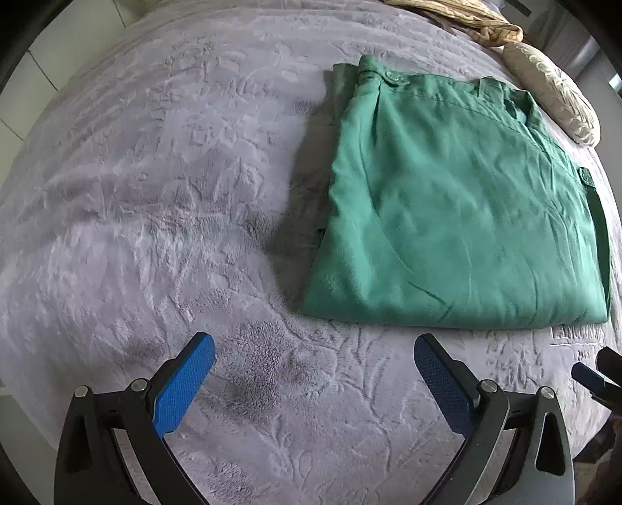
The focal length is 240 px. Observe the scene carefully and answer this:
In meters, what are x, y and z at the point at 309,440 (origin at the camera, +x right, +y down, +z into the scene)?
(-0.004, 0.133, 0.148)

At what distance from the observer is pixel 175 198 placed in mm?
180

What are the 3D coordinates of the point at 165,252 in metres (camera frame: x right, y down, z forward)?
(-0.121, -0.011, 0.169)

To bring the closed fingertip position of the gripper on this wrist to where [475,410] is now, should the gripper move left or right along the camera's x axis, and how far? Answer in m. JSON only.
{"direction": "right", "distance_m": 0.053}

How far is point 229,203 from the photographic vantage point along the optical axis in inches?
7.22

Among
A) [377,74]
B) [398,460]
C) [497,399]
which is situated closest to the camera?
[497,399]

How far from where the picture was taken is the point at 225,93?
206 millimetres

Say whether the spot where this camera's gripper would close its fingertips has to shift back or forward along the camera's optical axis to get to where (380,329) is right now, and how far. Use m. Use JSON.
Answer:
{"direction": "forward", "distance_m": 0.040}

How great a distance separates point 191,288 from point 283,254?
76 mm

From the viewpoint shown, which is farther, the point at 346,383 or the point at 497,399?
the point at 346,383

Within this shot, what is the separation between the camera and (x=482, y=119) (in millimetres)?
197

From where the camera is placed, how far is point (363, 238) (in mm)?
166

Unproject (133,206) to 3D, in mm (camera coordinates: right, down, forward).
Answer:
(-170, -56, 174)

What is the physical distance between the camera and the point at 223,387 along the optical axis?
0.152 metres

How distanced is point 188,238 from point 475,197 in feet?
0.832

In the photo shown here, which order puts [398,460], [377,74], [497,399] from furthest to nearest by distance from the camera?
1. [377,74]
2. [398,460]
3. [497,399]

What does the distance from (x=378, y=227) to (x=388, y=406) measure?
0.139 m

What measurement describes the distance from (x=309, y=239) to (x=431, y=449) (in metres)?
0.216

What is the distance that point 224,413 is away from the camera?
0.147 m

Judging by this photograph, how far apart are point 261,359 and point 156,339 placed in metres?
0.086

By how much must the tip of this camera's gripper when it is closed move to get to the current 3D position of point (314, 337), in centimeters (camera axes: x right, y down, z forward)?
(0.1, 1.6, 3.6)

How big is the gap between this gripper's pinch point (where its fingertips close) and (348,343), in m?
0.049

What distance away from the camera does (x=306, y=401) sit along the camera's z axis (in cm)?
15.5

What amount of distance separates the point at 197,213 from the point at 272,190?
65mm

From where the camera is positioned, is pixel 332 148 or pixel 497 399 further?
pixel 332 148

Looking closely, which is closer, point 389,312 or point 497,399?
point 497,399

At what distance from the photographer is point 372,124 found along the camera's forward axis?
19.4 centimetres
